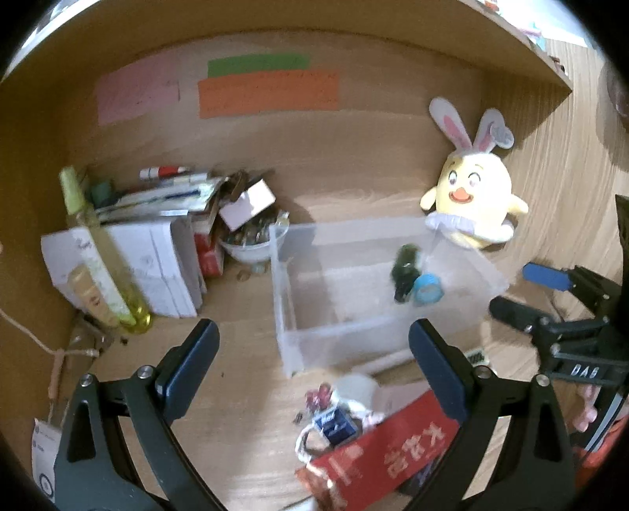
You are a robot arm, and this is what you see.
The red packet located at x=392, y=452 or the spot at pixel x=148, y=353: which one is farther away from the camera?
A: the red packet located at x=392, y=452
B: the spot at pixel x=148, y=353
B: the spot at pixel x=148, y=353
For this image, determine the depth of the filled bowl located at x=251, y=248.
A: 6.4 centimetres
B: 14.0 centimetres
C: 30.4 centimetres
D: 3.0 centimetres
C: 30.4 centimetres
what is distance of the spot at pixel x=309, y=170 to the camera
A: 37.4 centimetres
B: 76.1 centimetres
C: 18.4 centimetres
A: 37.4 centimetres
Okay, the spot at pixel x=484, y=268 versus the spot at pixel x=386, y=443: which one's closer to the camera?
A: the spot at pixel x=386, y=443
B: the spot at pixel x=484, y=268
A: the spot at pixel x=386, y=443
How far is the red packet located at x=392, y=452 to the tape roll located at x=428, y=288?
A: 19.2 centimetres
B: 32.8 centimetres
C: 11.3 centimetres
A: 19.2 centimetres
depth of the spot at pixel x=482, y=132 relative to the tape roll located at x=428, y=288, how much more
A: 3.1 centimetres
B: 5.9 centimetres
B: 5.9 centimetres
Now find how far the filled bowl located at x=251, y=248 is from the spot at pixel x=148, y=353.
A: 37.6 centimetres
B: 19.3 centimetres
B: 19.3 centimetres
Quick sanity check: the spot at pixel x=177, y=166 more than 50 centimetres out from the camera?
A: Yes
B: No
B: No
